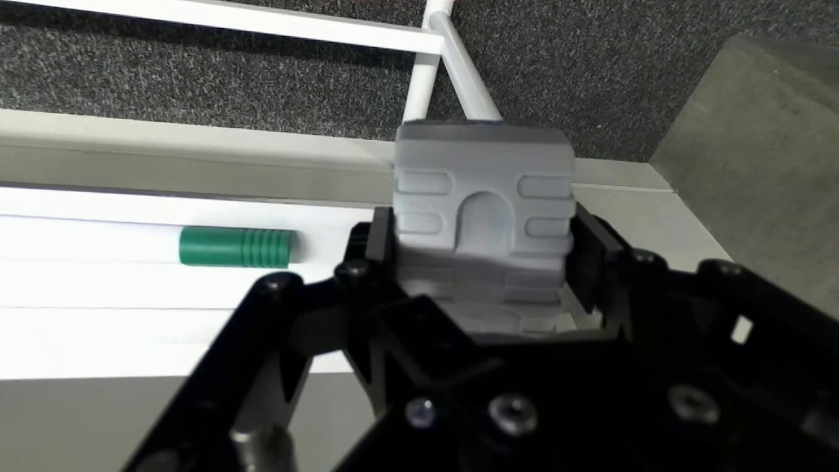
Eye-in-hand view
**Question:** Planning a pinch grasp on the green-capped marker: how wide is it, in cm?
**Answer:** 1.6 cm.

**Question:** how far away is the green-capped marker from the camera in this shot
(in cm)
**Answer:** 18.2 cm.

